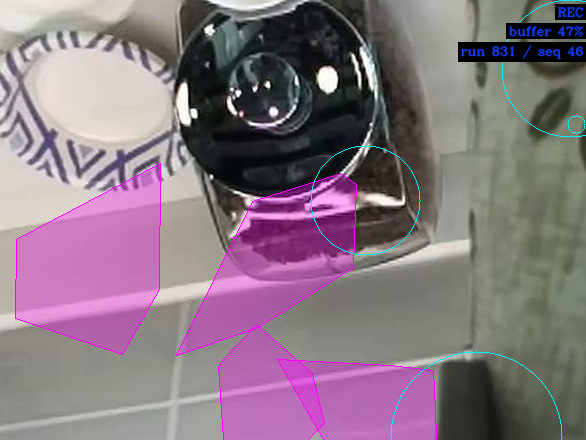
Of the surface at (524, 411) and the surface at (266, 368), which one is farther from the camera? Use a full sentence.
Between the surface at (266, 368) and the surface at (524, 411), the greater distance from the camera belongs to the surface at (266, 368).
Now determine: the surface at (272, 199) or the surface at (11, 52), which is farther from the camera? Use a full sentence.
For the surface at (272, 199) versus the surface at (11, 52), the deeper object is the surface at (11, 52).
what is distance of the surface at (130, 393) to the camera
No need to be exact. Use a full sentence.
The surface at (130, 393) appears at a camera distance of 82 centimetres.
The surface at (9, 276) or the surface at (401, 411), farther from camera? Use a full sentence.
Given the surface at (9, 276) and the surface at (401, 411), the farther one from the lens is the surface at (9, 276).
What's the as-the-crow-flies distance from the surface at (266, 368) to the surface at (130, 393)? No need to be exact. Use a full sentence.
The actual distance between the surface at (266, 368) and the surface at (130, 393) is close to 11 centimetres.
